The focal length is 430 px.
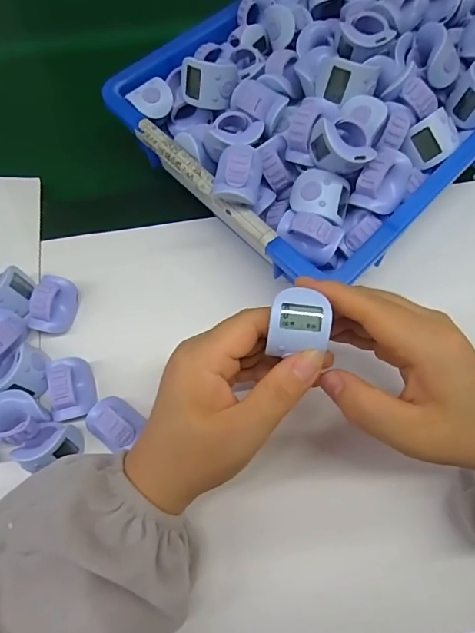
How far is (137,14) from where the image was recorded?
4.746ft

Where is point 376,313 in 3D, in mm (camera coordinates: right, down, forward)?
(69, -1, 216)

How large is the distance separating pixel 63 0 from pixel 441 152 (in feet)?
5.466

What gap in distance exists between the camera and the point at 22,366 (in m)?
0.291

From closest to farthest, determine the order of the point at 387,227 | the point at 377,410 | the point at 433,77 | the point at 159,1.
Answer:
the point at 377,410 < the point at 387,227 < the point at 433,77 < the point at 159,1

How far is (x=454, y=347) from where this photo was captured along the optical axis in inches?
8.36

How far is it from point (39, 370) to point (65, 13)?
5.550 ft

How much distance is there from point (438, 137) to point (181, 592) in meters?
0.318

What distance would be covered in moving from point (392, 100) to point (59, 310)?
0.910ft

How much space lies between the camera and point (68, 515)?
0.668 ft

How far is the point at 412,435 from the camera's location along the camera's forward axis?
8.29 inches

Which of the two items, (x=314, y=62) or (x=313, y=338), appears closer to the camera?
(x=313, y=338)

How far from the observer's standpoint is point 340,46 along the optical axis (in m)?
0.313

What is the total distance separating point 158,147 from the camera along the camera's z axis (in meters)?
0.311

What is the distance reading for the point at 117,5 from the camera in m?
1.419

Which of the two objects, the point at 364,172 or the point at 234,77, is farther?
the point at 234,77

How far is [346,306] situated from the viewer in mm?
222

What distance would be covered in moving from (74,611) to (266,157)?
0.926 ft

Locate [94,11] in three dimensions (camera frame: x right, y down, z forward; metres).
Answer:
(-0.481, -1.027, 1.459)

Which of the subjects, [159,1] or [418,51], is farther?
[159,1]

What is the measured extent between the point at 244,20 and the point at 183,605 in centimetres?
42.1

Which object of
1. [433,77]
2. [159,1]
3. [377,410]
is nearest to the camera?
[377,410]

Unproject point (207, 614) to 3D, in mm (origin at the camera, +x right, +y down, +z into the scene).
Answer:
(-19, 186, 269)
